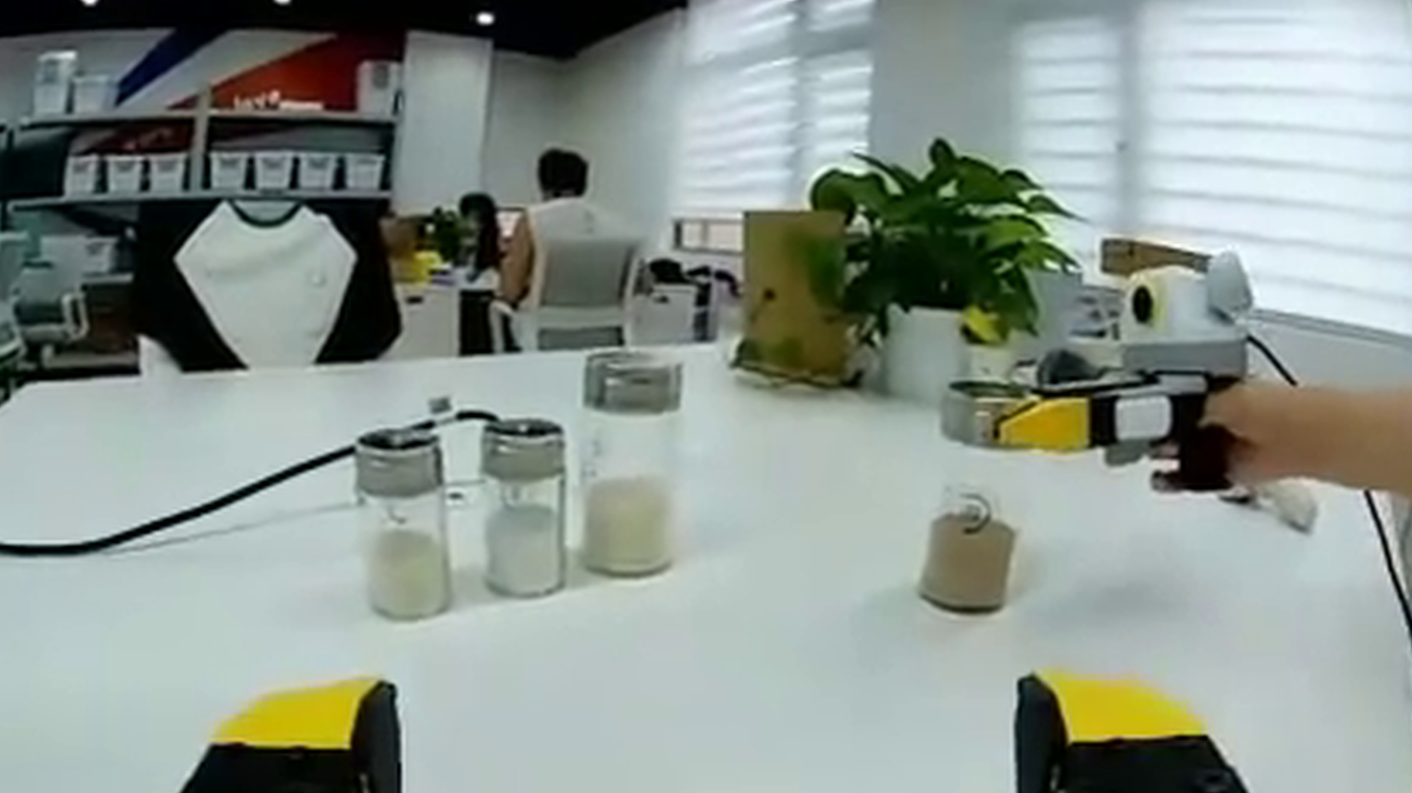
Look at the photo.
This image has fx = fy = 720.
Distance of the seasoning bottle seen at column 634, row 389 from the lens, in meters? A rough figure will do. 0.38m.
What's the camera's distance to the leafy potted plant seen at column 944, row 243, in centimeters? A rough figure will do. 88cm.
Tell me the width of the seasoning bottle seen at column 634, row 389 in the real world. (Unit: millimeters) 51mm.
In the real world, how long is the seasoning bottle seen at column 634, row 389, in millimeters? 126mm.
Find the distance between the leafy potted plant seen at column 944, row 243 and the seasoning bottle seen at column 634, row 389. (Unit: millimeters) 625mm.
